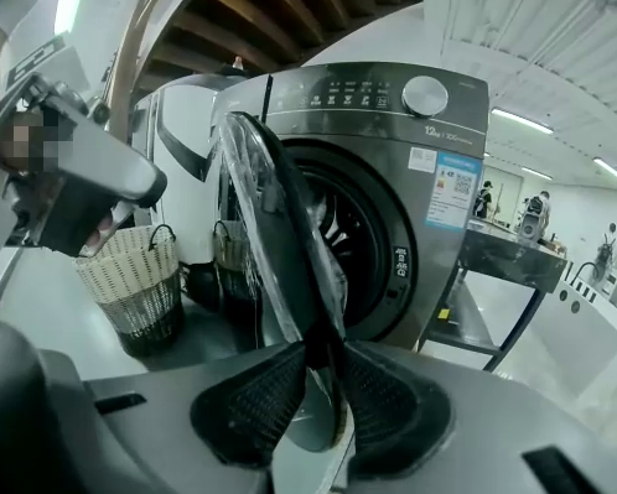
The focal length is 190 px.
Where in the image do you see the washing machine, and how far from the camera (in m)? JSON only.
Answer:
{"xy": [420, 268], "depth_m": 0.279}

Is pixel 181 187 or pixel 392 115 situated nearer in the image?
pixel 392 115

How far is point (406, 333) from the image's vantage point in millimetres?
331

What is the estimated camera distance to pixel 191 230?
28.60 inches

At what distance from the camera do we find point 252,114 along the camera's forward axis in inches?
13.37

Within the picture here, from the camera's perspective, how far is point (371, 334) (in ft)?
1.23

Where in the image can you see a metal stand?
[506,260]

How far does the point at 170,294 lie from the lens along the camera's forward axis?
63.9 cm

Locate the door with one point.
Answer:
(274, 218)

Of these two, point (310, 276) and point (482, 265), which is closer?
point (310, 276)

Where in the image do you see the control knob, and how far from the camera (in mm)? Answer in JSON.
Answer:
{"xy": [425, 97], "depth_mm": 194}

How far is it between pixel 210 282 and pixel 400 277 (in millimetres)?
794

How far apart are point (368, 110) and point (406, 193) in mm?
144

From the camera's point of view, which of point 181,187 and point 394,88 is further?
point 181,187

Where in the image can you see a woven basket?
(138,281)

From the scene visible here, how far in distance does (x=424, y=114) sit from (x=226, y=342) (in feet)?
2.97

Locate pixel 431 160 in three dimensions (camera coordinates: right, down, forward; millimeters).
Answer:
(178, -128, 227)

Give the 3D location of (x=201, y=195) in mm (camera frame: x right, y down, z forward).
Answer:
(-431, -208, 691)

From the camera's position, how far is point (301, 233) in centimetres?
10.6

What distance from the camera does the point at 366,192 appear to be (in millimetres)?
294

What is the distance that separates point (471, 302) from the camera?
3.042 ft

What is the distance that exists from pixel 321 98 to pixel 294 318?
338mm
